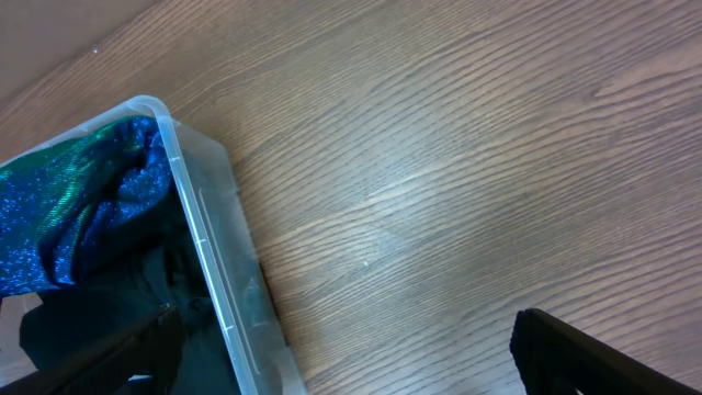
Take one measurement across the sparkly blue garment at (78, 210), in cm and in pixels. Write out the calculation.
Physical span ≈ 12.6 cm
Opposite edges: (54, 146), (99, 265)
Apparent span = √((99 − 54)² + (265 − 146)²) = 127 px
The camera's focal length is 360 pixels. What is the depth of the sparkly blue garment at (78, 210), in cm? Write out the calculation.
Distance from the camera = focal length × physical span ÷ apparent span = 360 × 12.6 ÷ 127 = 35.7 cm
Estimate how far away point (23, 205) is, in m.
0.335
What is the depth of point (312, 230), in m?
0.438
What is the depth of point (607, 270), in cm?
36.8
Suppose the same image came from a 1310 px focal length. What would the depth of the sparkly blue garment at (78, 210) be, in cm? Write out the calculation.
Distance from the camera = focal length × physical span ÷ apparent span = 1310 × 12.6 ÷ 127 = 130.0 cm
